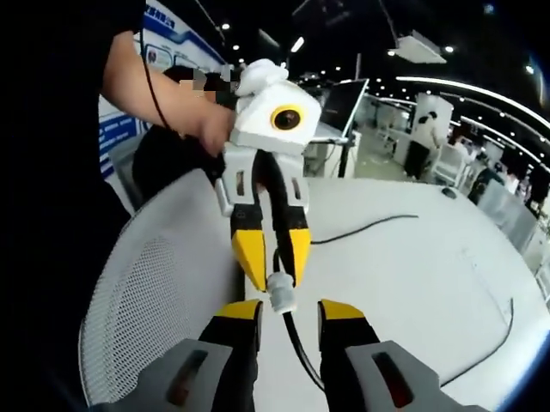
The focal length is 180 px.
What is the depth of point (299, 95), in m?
0.132
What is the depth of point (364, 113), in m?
4.331
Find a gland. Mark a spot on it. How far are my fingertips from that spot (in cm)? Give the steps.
Where the fingertips would meet: pixel (288, 296), depth ≈ 12.5 cm
Gland: pixel (280, 294), depth ≈ 11.7 cm
Forward = object depth - fingertip depth = 11.7 - 12.5 = -0.8 cm
Right of the fingertips ≈ -0.6 cm
Down from the fingertips ≈ -0.5 cm
Straight-line distance = sqrt(forward^2 + right^2 + down^2) = sqrt((-0.8)^2 + (-0.6)^2 + (-0.5)^2) = 1.1 cm
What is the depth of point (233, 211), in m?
0.135
